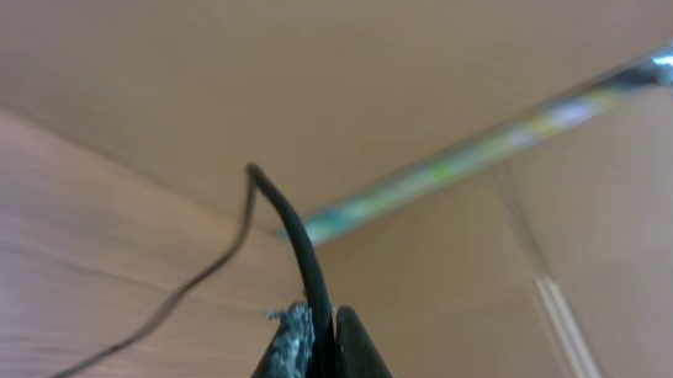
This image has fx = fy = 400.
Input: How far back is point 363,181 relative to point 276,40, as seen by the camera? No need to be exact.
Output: about 254 millimetres
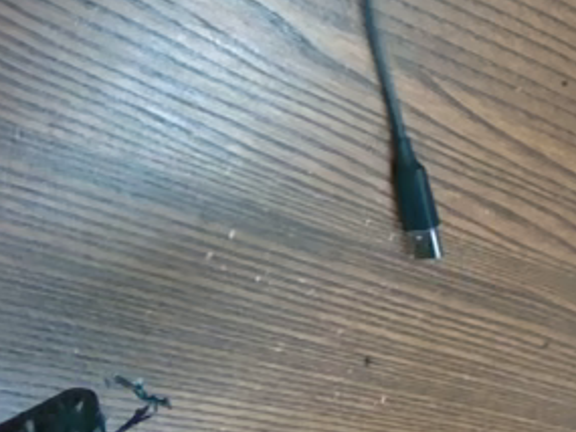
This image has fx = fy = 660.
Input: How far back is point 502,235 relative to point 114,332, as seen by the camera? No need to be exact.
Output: about 49 millimetres
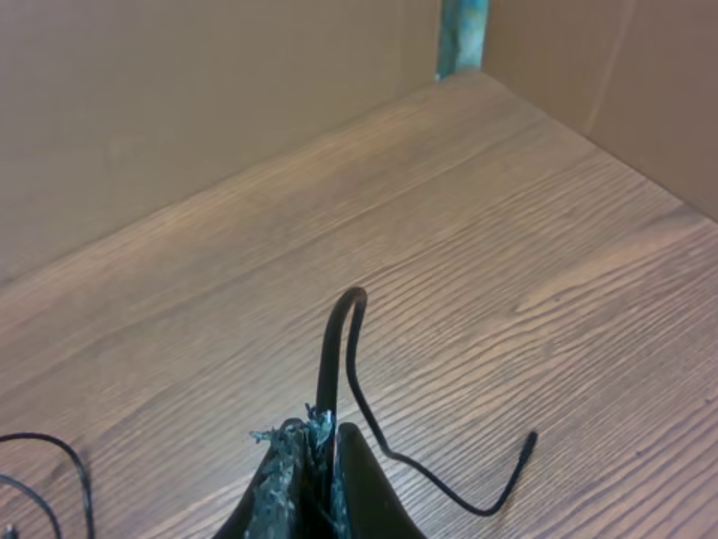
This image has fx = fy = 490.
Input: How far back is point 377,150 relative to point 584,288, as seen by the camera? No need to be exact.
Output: about 155 millimetres
